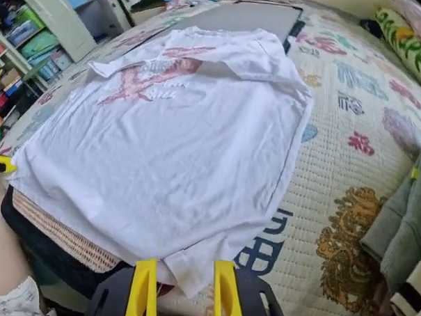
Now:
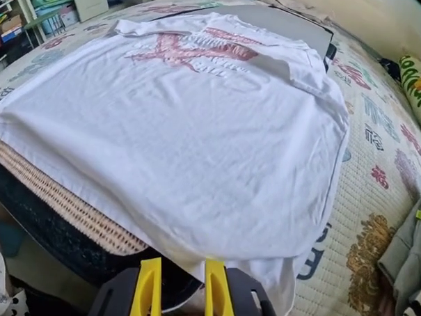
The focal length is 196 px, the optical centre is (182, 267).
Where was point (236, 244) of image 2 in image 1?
[179, 249]
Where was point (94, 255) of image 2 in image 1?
[85, 275]
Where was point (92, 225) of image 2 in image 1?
[81, 252]
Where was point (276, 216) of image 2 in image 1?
[217, 216]
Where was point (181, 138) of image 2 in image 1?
[133, 168]
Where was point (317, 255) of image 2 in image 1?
[275, 247]
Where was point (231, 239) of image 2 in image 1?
[175, 245]
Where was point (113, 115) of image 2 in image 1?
[88, 161]
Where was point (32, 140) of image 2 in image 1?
[39, 191]
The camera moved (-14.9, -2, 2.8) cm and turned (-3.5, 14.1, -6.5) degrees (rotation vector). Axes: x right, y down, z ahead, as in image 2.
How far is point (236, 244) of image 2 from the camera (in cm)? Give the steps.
Match in image 1: (179, 249)
Lens distortion: small
Corrected for the turn = (179, 249) rotated by (3.5, -14.1, 6.5) degrees = (132, 233)
Parallax in x = 132 - 236 = -104 px
Pixels from centre = 132 - 182 = -50 px
Depth = (focal length * move right - pixels from centre * move ahead) / parallax = (196 * (-14.9) - (-50) * 2.8) / (-104) = (-2920.4 - (-140)) / (-104) = -2780.4 / (-104) = 26.7 cm
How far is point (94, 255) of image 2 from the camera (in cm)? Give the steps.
Match in image 1: (85, 275)
Lens distortion: too large to triangulate
Estimated depth ≈ 28.0 cm
